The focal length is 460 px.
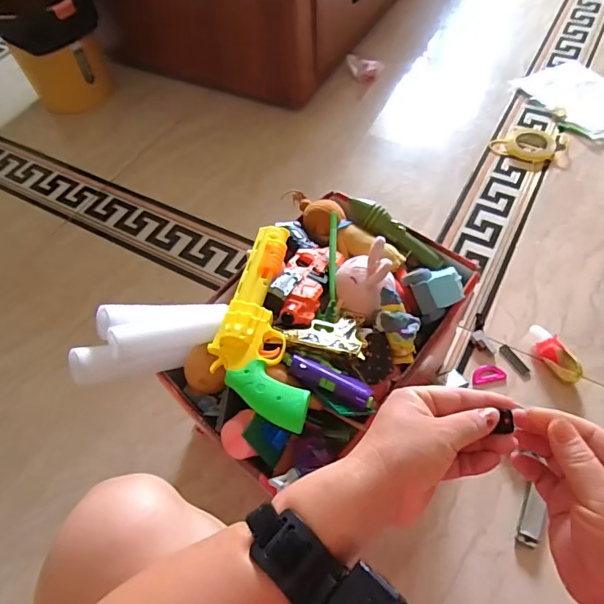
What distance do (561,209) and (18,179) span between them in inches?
52.93

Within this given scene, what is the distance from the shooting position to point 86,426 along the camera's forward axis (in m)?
0.802

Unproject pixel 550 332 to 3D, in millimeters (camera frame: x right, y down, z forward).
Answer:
(458, 55, 861)

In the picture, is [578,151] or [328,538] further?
[578,151]

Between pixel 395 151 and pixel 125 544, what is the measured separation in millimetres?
1111

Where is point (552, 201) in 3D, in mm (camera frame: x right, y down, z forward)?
(570, -230, 1058)

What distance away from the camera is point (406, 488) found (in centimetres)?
30.7

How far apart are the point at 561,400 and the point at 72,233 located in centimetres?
106.7

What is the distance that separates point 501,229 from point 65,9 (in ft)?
3.942

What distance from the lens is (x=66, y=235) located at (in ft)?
3.470

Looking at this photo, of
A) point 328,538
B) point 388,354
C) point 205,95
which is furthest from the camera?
point 205,95

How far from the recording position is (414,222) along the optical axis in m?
1.043

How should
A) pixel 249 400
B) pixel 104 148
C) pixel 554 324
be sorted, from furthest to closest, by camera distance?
1. pixel 104 148
2. pixel 554 324
3. pixel 249 400

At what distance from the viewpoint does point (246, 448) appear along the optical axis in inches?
19.26

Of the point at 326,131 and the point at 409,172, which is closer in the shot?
the point at 409,172

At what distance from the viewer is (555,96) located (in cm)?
125.7

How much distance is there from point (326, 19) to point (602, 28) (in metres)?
0.923

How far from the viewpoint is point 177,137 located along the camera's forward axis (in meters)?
1.348

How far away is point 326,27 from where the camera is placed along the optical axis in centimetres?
127.9

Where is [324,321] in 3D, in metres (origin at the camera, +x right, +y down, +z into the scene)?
(0.028, 0.025, 0.578)

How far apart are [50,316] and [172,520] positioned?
2.416ft

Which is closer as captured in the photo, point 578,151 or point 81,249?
point 81,249

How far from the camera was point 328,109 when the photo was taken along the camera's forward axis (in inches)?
52.42
